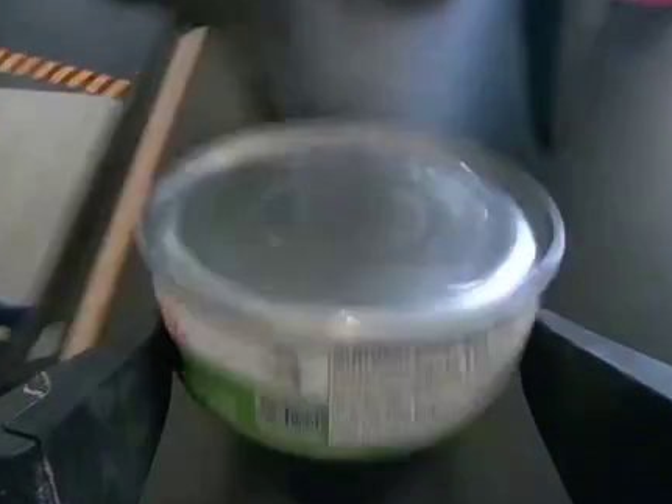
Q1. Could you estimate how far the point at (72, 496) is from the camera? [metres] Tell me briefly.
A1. The point at (72, 496) sits 0.064 metres from the camera.

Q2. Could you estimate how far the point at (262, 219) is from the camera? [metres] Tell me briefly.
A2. Along the camera's viewing axis, the point at (262, 219) is 0.101 metres out.

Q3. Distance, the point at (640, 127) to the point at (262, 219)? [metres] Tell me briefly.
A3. A string stretched from the point at (640, 127) to the point at (262, 219) would measure 0.203 metres.

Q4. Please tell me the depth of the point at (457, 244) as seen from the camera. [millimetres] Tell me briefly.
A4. In camera coordinates, the point at (457, 244) has a depth of 96 millimetres.

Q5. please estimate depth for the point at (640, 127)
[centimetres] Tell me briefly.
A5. From the lens, the point at (640, 127) is about 23.0 centimetres away.

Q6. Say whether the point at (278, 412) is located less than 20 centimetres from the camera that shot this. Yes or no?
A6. yes

